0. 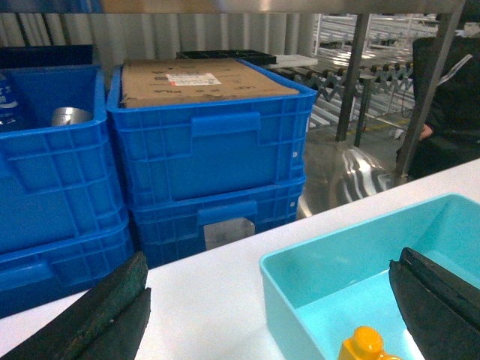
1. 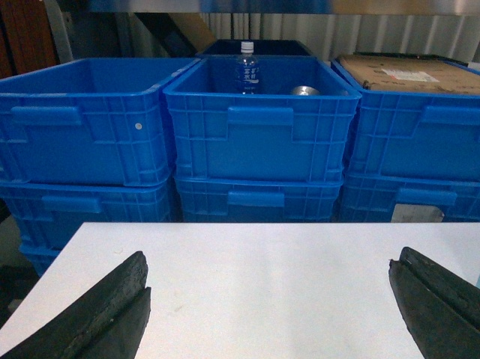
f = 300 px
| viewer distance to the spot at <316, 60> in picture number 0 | 1796mm |
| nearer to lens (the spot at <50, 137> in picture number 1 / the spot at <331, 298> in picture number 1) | the spot at <331, 298> in picture number 1 |
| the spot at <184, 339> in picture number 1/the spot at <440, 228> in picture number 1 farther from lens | the spot at <440, 228> in picture number 1 |
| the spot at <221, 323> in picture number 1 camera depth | 359mm |
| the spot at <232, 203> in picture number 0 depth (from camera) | 523mm |
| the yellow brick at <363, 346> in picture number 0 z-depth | 271mm |
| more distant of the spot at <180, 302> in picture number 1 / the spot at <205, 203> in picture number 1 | the spot at <205, 203> in picture number 1 |
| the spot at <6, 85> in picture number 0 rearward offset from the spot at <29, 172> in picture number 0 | 217mm |
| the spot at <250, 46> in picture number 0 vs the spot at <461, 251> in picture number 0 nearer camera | the spot at <461, 251> in picture number 0 |
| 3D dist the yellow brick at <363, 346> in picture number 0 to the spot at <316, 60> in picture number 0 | 1801mm |
